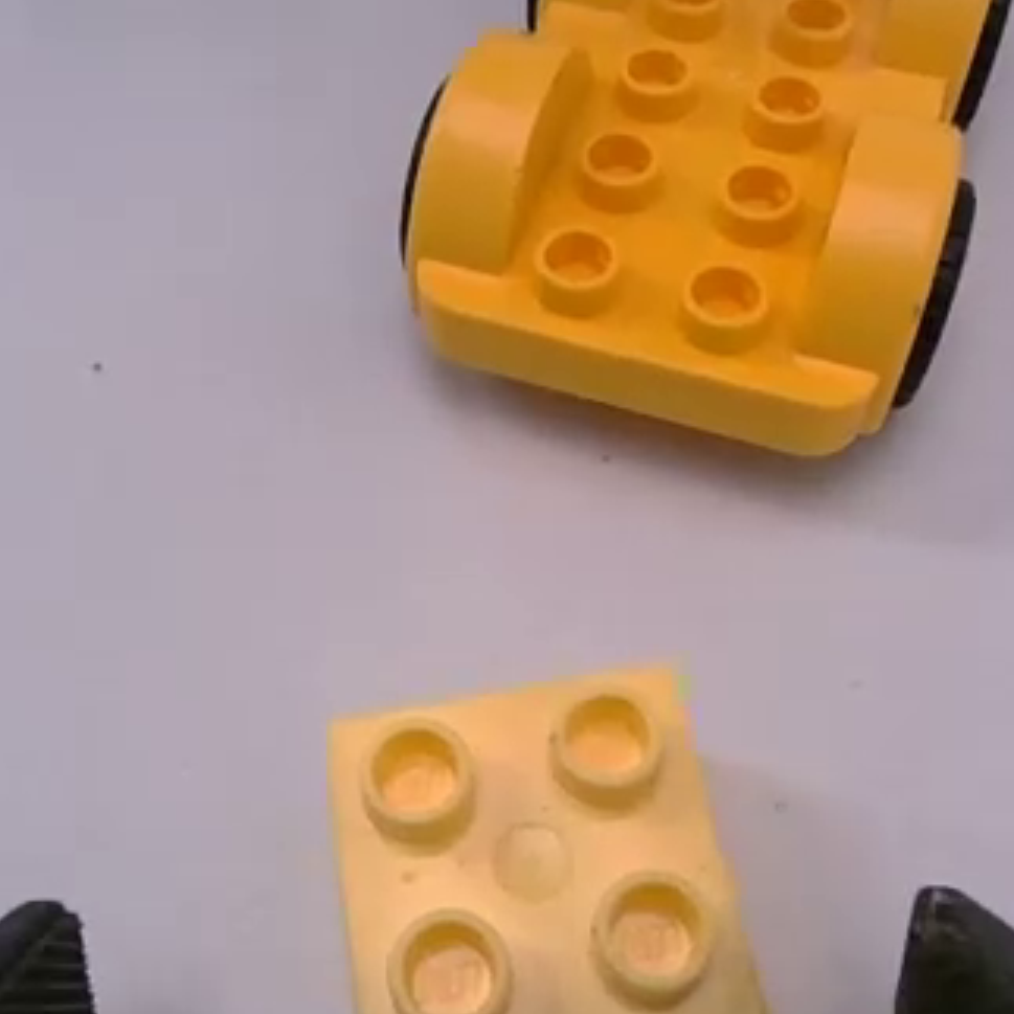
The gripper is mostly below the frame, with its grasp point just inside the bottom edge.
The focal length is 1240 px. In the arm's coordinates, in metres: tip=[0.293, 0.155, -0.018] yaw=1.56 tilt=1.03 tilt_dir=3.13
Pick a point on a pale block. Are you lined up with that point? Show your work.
Pale block: at (538, 858)
Where the gripper would land, going straight down: (489, 964)
Gap right in the image ~ 0.004 m
Gap up in the image ~ 0.008 m
Image right, in the arm's axes = (cos(yaw), sin(yaw)) = (cos(1.56), sin(1.56)) = (0.011, 1.000)
Image up, in the arm's axes = (-sin(yaw), cos(yaw)) = (-1.000, 0.011)
Move = gap right * image right + gap up * image up = 0.004 * (0.011, 1.000) + 0.008 * (-1.000, 0.011) = (-0.008, 0.004) m
Goal = tip + move = (0.293, 0.155) + (-0.008, 0.004) = (0.285, 0.159) m
Distance to move = sqrt((-0.008)**2 + 0.004**2) = 0.009 m
Lined up (within 0.02 m)? 0.009 < 0.02, so yes
